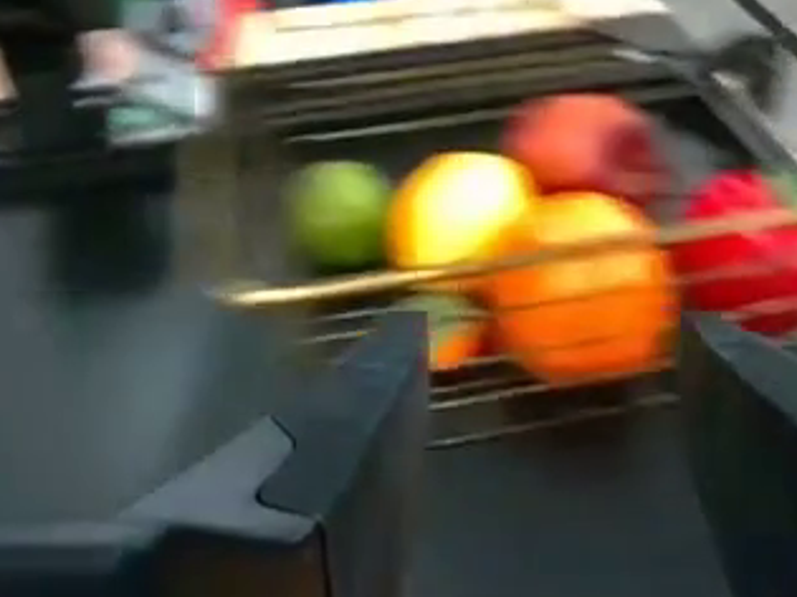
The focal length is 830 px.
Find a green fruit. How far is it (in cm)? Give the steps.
Position in the image: (340, 213)
Edges: (287, 217), (385, 217)
Apparent span = 385 - 287 = 98 px
Real span ≈ 4.5 cm
Depth = focal length · real span / apparent span = 830 · 4.5 / 98 = 38.1 cm
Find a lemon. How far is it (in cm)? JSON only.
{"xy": [456, 208], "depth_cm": 34.9}
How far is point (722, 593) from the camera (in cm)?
27.4
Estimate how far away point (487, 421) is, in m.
0.327
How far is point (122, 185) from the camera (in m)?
0.444
